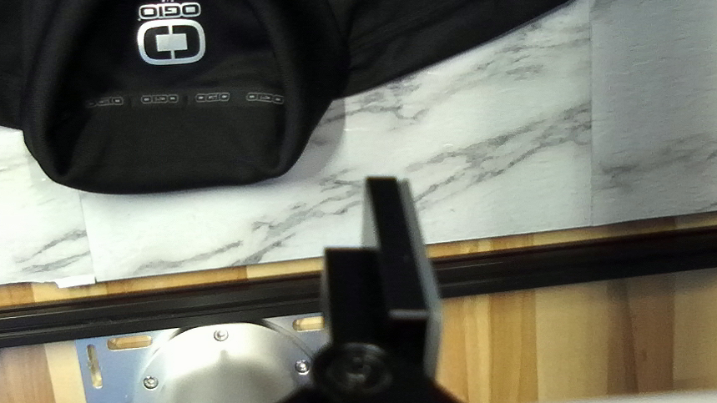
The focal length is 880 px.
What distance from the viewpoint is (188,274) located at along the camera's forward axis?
53.5cm

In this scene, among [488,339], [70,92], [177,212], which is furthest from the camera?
[488,339]

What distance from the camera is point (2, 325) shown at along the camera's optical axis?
1.724ft

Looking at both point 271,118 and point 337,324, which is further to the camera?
point 271,118

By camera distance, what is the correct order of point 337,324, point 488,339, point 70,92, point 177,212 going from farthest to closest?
1. point 488,339
2. point 177,212
3. point 70,92
4. point 337,324

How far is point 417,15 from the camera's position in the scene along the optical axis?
0.499 metres

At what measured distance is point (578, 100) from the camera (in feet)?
1.729

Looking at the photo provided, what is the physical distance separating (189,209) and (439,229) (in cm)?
15.2

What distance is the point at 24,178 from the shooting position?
504mm

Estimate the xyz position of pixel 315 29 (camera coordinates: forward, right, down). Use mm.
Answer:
(484, -24, -95)

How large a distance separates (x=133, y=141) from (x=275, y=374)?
0.154m

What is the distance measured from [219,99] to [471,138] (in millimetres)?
151

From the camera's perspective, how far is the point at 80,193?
51.1 centimetres

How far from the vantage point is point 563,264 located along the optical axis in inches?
21.81

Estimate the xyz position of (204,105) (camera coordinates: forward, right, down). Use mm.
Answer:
(488, -86, -54)

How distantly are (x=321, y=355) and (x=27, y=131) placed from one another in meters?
0.412

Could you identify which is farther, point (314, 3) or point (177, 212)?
point (177, 212)

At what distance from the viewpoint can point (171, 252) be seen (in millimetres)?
529

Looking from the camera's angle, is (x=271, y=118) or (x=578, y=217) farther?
(x=578, y=217)

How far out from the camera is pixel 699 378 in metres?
0.598

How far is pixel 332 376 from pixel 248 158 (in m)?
0.407

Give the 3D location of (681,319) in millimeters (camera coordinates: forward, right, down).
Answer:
(582, 204, 75)

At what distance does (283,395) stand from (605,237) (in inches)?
8.82
